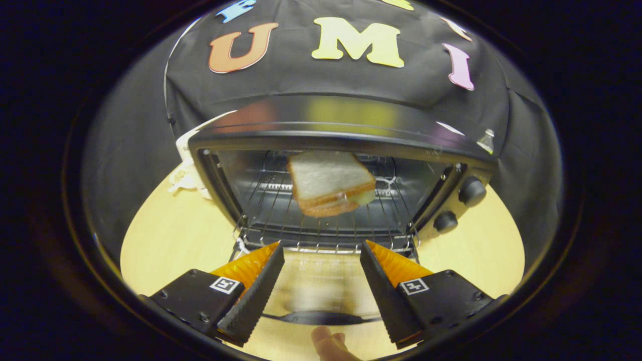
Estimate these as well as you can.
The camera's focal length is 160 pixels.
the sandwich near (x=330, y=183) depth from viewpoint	205 mm
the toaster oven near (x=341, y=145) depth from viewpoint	114 mm
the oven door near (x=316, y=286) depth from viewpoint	186 mm
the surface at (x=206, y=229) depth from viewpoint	252 mm
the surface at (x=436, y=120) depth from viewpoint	192 mm
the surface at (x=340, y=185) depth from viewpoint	201 mm
